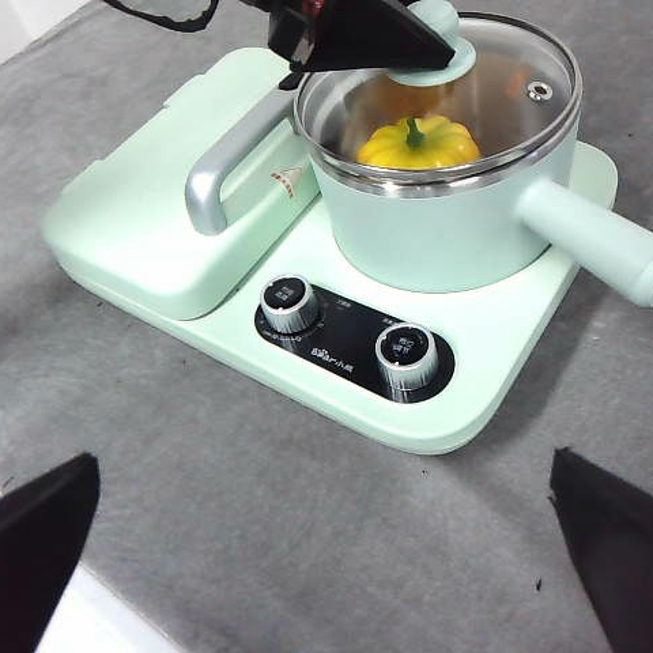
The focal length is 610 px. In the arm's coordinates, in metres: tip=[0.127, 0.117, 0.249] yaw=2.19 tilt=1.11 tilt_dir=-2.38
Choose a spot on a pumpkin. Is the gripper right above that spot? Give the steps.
Pumpkin: at (421, 143)
Where the gripper would land: below the picture
Error right in the picture ≈ 0.029 m
Error up in the picture ≈ 0.279 m
Picture right, in the arm's axes = (cos(yaw), sin(yaw)) = (cos(2.19), sin(2.19)) = (-0.580, 0.814)
Picture up, in the arm's axes = (-sin(yaw), cos(yaw)) = (-0.814, -0.580)
Move = error right · picture right + error up · picture up = 0.029 · (-0.580, 0.814) + 0.279 · (-0.814, -0.580) = (-0.244, -0.138) m
New position = tip + move = (0.127, 0.117) + (-0.244, -0.138) = (-0.117, -0.021) m
Length of the move = √((-0.244)² + (-0.138)²) = 0.280 m
Lined up (within 0.02 m)? 0.280 ≥ 0.02, so no
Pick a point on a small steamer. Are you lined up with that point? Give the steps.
Small steamer: at (449, 231)
Where the gripper would land: below the picture
Error right in the picture ≈ 0.036 m
Error up in the picture ≈ 0.198 m
Picture right, in the arm's axes = (cos(yaw), sin(yaw)) = (cos(2.19), sin(2.19)) = (-0.580, 0.814)
Picture up, in the arm's axes = (-sin(yaw), cos(yaw)) = (-0.814, -0.580)
Move = error right · picture right + error up · picture up = 0.036 · (-0.580, 0.814) + 0.198 · (-0.814, -0.580) = (-0.182, -0.086) m
New position = tip + move = (0.127, 0.117) + (-0.182, -0.086) = (-0.055, 0.031) m
Length of the move = √((-0.182)² + (-0.086)²) = 0.201 m
Lined up (within 0.02 m)? 0.201 ≥ 0.02, so no
